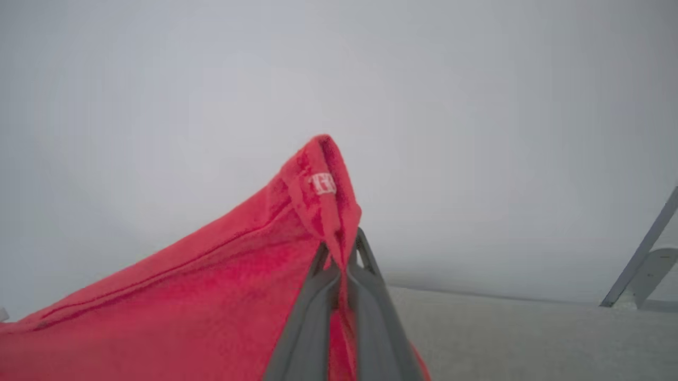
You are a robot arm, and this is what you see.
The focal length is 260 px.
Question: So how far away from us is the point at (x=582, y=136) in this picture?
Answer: 29.2 cm

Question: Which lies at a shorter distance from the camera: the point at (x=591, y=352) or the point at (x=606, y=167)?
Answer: The point at (x=591, y=352)

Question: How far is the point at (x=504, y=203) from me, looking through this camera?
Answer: 37.5 cm

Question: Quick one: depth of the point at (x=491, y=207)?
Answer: 38.3 cm

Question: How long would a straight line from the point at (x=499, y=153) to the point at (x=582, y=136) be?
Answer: 8.6 cm

